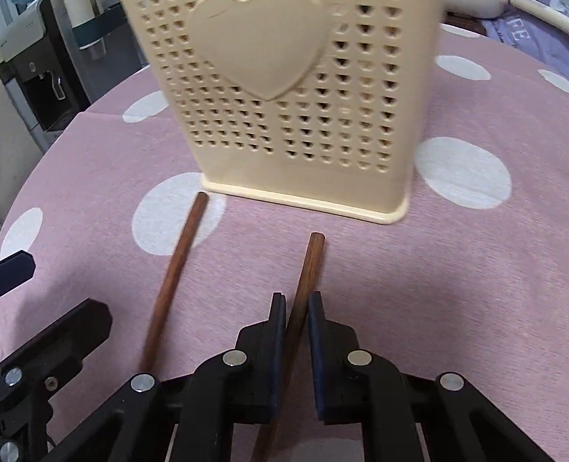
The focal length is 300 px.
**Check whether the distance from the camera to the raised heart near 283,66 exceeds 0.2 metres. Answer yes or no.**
no

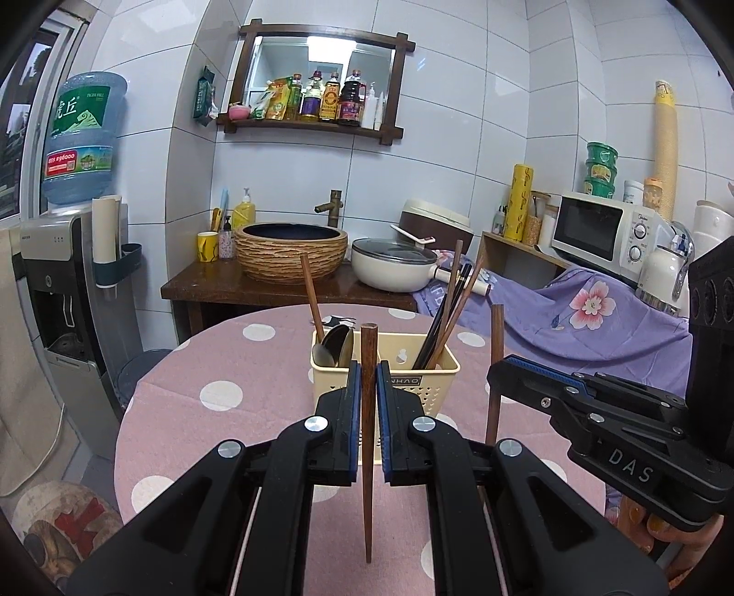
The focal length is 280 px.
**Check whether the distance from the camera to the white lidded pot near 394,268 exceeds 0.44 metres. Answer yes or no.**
yes

